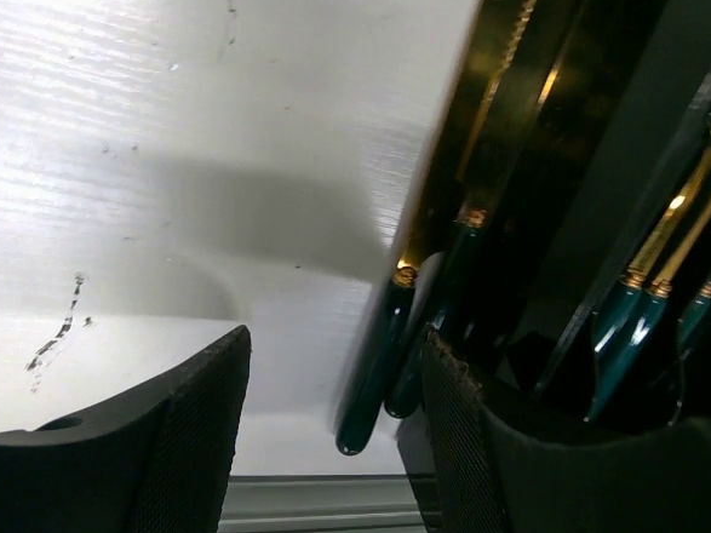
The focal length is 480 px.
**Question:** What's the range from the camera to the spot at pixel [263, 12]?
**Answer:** About 115 mm

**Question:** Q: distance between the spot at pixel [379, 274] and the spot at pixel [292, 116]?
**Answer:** About 59 mm

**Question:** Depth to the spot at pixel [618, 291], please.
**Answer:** About 170 mm

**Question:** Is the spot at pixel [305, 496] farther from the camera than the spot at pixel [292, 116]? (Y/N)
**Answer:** Y

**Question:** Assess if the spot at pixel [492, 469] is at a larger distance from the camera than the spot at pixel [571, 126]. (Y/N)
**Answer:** N

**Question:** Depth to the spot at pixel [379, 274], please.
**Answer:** About 160 mm

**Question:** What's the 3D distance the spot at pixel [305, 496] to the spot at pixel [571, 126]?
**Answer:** About 183 mm

